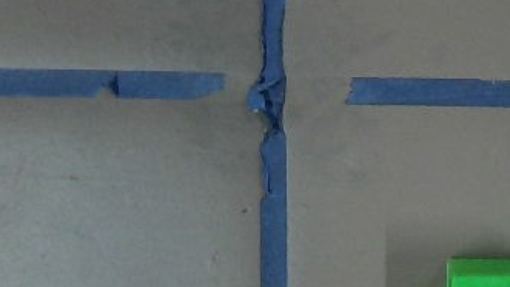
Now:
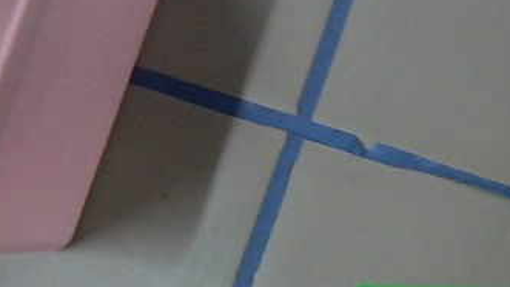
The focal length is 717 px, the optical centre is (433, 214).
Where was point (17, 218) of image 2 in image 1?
out of view
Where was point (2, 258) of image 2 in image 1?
out of view
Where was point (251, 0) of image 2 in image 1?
out of view
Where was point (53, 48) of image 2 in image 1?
out of view
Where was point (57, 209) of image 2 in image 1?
out of view
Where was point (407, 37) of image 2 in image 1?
out of view
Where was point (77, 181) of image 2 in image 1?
out of view
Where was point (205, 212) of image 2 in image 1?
out of view
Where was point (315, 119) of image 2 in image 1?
out of view
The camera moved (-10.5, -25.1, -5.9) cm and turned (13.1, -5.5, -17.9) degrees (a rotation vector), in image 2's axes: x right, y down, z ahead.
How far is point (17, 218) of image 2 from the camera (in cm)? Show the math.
Match in image 1: out of view, so can't triangulate
Estimated depth ≈ 31.8 cm
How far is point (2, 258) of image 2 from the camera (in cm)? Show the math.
Match in image 1: out of view, so can't triangulate
Estimated depth ≈ 37.9 cm
